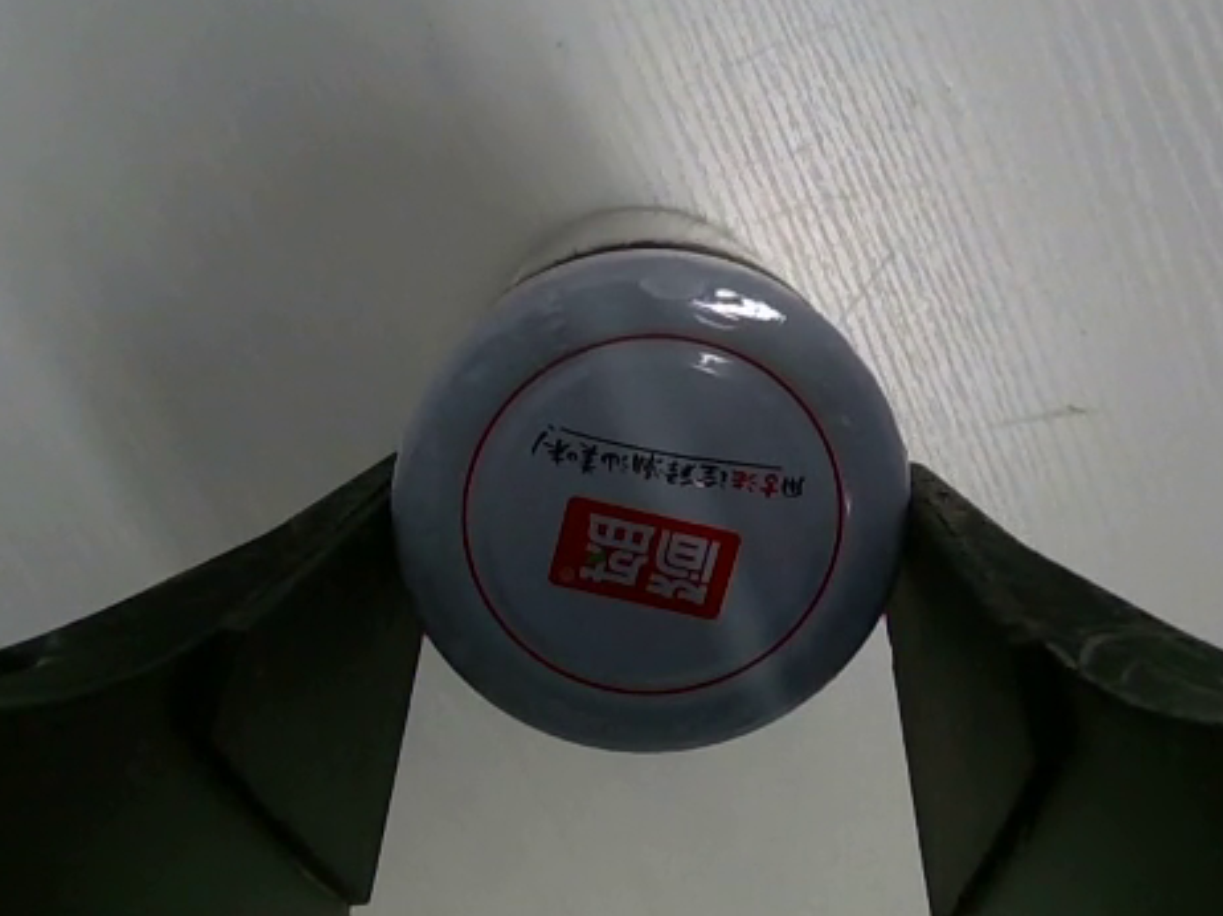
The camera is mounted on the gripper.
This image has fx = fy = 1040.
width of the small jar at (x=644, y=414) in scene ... 5.8 centimetres
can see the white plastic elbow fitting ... No
